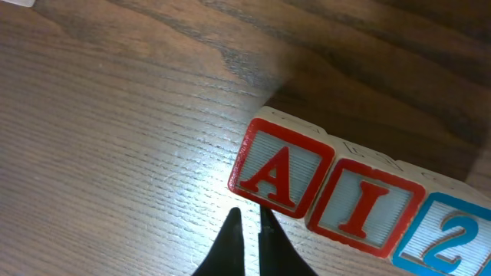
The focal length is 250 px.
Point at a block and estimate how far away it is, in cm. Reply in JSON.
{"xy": [285, 156], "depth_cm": 8.1}
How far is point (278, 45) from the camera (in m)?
0.102
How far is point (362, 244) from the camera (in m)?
0.085
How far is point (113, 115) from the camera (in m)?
0.124
